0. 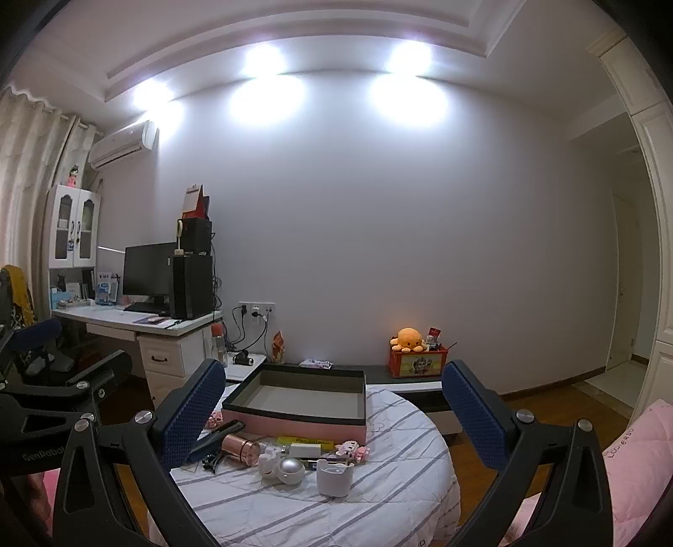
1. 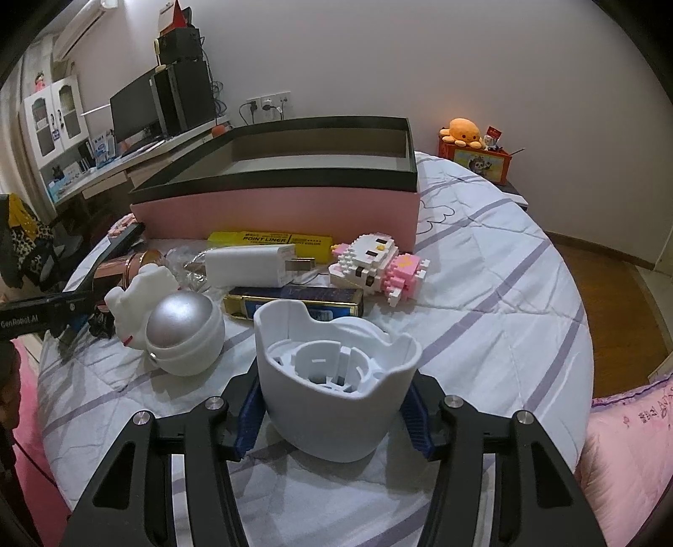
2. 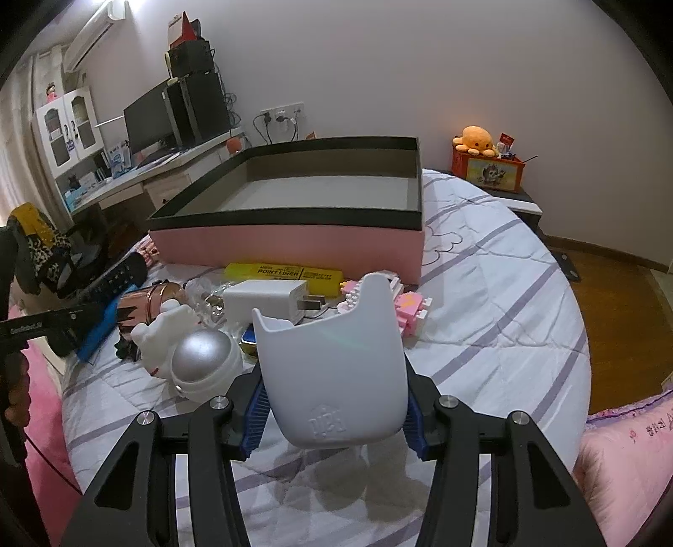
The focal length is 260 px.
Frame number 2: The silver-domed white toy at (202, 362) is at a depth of 121 mm.
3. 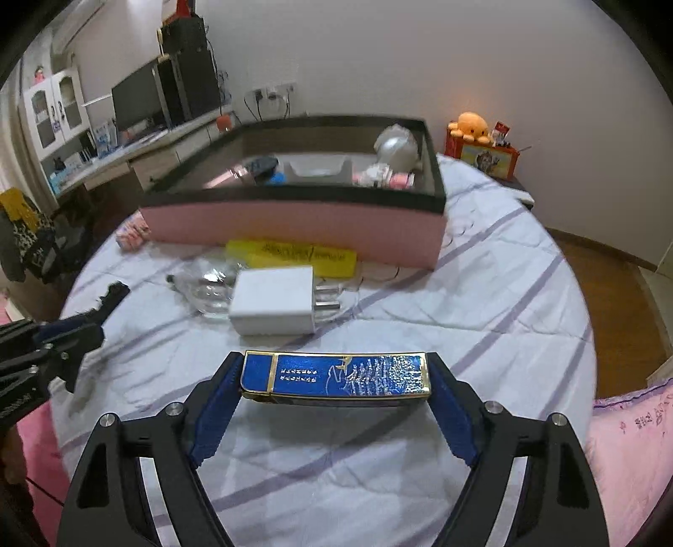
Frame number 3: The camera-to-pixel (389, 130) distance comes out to 250 mm.
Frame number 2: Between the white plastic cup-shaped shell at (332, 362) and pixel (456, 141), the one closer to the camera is the white plastic cup-shaped shell at (332, 362).
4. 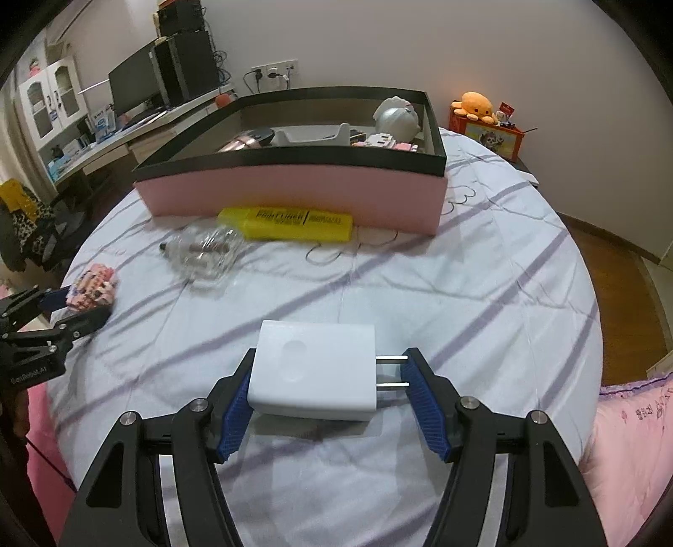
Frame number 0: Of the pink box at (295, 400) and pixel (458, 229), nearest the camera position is the pink box at (295, 400).
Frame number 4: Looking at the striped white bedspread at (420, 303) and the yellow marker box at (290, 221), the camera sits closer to the striped white bedspread.
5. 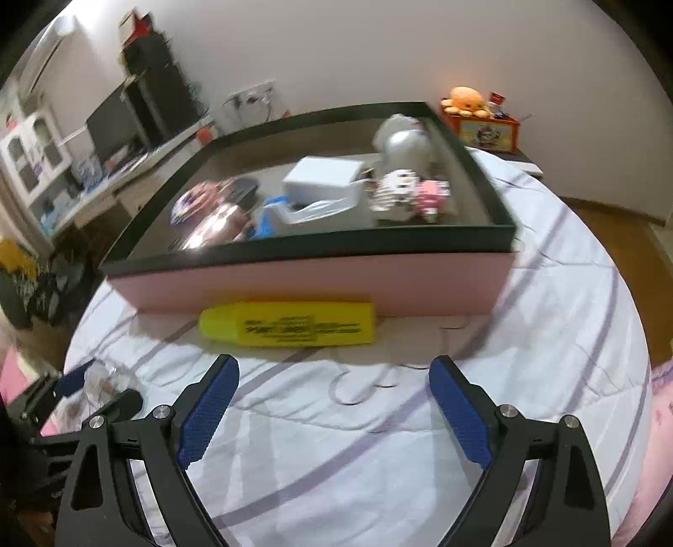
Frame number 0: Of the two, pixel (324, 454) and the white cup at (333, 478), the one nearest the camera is the white cup at (333, 478).
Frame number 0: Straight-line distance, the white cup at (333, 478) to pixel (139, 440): 315 mm.
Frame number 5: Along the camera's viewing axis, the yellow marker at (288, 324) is 126 mm out.
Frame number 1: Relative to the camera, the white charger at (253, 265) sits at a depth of 136 mm.
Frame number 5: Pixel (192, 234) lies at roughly 150 mm from the camera.
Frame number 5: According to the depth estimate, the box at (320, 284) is 116 mm from the camera.
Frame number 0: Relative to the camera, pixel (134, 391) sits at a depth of 1528 mm.
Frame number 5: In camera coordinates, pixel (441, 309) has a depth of 121 mm.
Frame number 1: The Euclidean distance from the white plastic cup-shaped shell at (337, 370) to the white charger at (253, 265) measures 79 mm.
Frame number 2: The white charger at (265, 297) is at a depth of 150 mm.
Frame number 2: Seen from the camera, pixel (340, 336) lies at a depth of 84 mm.
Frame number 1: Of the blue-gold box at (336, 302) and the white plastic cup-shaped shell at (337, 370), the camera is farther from the blue-gold box.
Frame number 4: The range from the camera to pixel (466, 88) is 801 mm.
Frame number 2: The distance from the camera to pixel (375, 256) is 173 mm.
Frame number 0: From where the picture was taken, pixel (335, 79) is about 1441 mm away.
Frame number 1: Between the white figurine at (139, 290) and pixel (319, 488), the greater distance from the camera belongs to the white figurine at (139, 290).
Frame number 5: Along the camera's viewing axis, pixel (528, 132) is 840 mm out.
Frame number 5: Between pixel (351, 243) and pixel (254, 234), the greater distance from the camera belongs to pixel (254, 234).
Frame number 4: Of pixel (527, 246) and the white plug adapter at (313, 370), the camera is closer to the white plug adapter at (313, 370).
